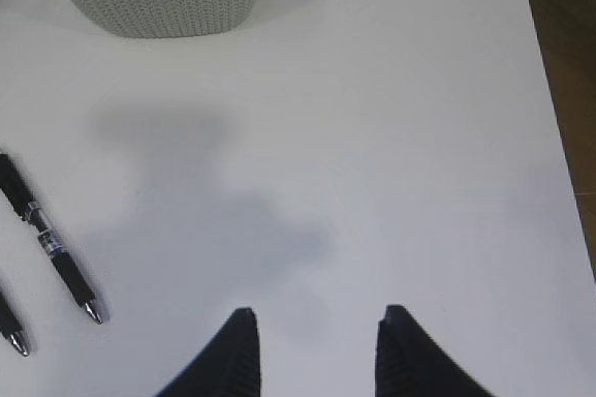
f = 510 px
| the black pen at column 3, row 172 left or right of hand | left |
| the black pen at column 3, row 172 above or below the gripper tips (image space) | above |
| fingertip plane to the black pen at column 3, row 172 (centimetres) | 23.9 |
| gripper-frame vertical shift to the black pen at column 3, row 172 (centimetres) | 4.5 down |
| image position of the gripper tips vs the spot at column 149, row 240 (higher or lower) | lower |
